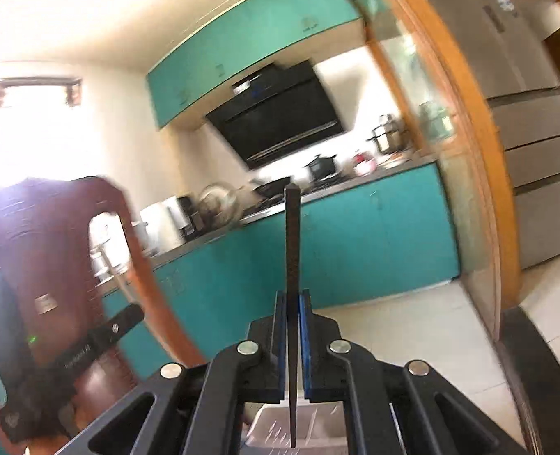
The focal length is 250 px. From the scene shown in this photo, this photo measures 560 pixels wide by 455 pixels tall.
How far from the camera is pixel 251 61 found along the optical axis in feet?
4.81

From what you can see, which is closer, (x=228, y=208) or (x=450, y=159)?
(x=450, y=159)

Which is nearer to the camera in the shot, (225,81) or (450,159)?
(450,159)

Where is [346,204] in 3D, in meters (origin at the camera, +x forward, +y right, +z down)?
(1.404, 0.379, -0.135)

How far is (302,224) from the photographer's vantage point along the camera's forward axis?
5.015 ft

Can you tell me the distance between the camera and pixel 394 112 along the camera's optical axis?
5.243 ft

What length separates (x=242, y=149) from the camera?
6.313 ft

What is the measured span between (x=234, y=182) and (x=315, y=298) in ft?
3.90

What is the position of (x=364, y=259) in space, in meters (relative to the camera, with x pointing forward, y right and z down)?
(1.447, 0.503, 0.188)

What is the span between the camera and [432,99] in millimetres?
876

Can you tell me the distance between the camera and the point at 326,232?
148.9 centimetres

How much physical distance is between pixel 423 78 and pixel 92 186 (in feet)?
4.01

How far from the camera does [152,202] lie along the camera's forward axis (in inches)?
64.25

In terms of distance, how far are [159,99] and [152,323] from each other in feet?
6.76

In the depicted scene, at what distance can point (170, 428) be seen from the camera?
0.05 m

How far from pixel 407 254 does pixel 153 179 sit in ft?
5.92

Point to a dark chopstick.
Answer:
[292,247]

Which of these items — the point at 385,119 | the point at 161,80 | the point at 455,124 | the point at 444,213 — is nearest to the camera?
the point at 455,124
